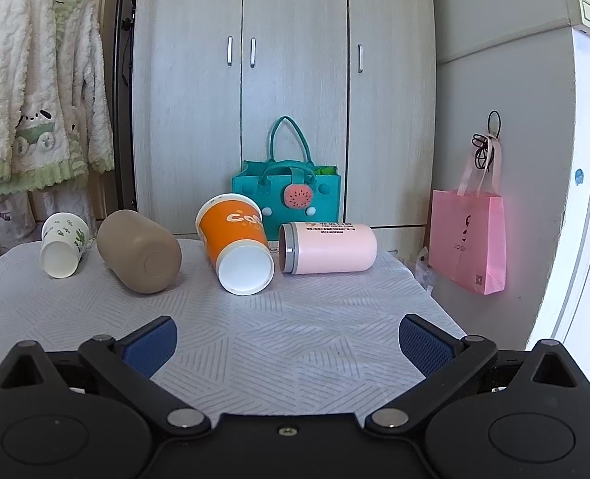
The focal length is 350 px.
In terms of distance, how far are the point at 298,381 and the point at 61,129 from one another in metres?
0.835

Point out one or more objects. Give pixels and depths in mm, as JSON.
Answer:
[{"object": "grey wardrobe", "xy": [282, 71], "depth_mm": 1009}, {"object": "teal bag", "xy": [289, 191], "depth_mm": 912}, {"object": "tan cup", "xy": [138, 258], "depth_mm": 322}, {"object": "pink bag", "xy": [467, 237], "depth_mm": 896}, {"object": "pink tumbler", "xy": [328, 248], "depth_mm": 395}, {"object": "orange cup", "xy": [236, 242], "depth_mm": 346}]

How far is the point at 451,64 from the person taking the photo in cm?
104.2

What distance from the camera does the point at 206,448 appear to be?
0.049 metres

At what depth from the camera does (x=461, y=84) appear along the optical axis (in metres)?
1.001

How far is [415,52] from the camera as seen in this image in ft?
3.482

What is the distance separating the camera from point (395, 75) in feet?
3.535

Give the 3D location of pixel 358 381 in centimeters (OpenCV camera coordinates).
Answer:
(4.8, 10.5, 23.8)

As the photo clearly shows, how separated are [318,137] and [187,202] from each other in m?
0.480

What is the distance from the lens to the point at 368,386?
0.762ft

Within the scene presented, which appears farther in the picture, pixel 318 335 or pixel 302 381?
pixel 318 335

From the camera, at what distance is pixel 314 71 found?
1.027m

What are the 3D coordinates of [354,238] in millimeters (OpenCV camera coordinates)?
(70, -1, 404)

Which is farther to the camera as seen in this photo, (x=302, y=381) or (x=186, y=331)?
(x=186, y=331)

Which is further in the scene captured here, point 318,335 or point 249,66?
point 249,66

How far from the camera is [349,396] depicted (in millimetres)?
222

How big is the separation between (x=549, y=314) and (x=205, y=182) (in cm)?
107.6

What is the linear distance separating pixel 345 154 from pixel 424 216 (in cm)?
41.3
